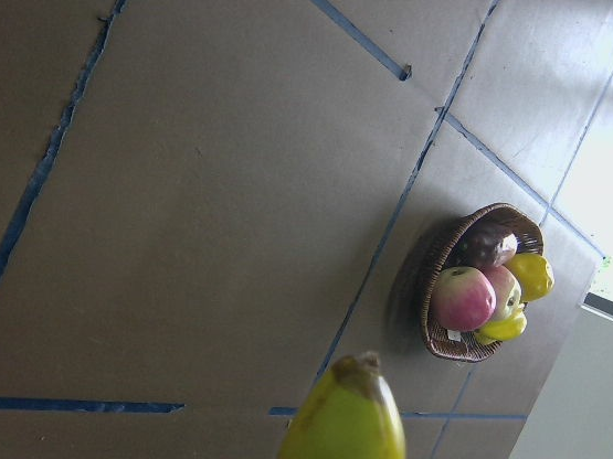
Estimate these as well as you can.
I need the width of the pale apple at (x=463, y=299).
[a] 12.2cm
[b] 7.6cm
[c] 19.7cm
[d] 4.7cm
b

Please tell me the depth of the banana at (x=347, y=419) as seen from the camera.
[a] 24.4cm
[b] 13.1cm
b

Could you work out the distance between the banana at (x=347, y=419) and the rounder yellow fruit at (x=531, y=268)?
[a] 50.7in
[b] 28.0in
b

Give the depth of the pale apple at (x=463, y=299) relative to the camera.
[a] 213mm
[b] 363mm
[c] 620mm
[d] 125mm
c

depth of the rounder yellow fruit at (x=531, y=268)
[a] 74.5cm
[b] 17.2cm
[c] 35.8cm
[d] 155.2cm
a

